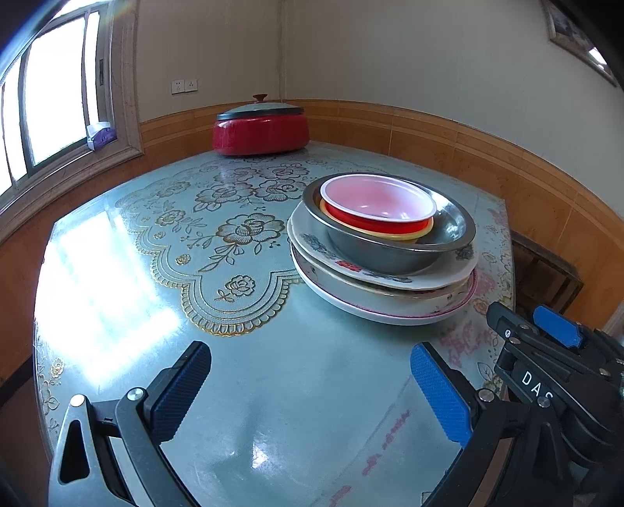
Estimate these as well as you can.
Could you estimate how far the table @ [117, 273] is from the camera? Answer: 0.242 m
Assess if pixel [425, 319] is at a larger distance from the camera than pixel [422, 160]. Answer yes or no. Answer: no
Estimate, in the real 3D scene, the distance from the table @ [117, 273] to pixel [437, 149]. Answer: 1.492 m
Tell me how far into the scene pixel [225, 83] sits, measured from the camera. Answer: 1.121 m
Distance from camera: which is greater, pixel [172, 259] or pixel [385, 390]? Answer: pixel [172, 259]
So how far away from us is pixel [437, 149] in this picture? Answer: 1.106 m
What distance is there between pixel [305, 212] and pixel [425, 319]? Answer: 0.156 m
